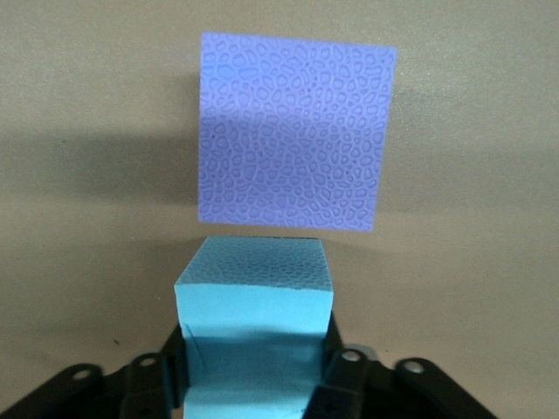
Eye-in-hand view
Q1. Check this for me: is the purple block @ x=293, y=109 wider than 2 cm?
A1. Yes.

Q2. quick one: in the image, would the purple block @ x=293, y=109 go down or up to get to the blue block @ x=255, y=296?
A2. Down.

